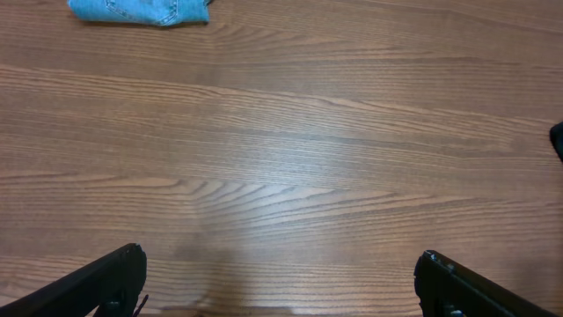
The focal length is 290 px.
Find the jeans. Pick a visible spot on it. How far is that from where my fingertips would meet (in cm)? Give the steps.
Where the fingertips would meet: pixel (279, 260), depth ≈ 9.5 cm
Jeans: pixel (157, 12), depth ≈ 46.9 cm
Forward = object depth − fingertip depth = 46.9 − 9.5 = 37.4 cm
Right of the fingertips ≈ -20.7 cm
Down from the fingertips ≈ -27.6 cm
Straight-line distance = √(forward² + right² + down²) = √(37.4² + (-20.7)² + (-27.6)²) = 50.9 cm
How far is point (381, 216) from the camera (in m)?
0.482
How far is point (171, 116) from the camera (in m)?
0.465
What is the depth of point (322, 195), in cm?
47.5
